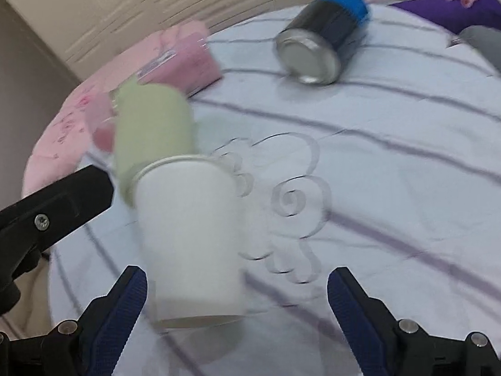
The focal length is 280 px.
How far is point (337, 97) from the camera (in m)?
0.211
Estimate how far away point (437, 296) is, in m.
0.106
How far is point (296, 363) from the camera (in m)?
0.123
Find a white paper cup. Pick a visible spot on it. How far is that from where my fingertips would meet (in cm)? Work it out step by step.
Where the fingertips would meet: pixel (238, 275), depth ≈ 12.9 cm
White paper cup: pixel (186, 197), depth ≈ 14.0 cm
Forward = object depth − fingertip depth = 14.0 − 12.9 = 1.1 cm
Right of the fingertips ≈ -2.6 cm
Down from the fingertips ≈ -3.7 cm
Distance = √(forward² + right² + down²) = √(1.1² + (-2.6)² + (-3.7)²) = 4.7 cm
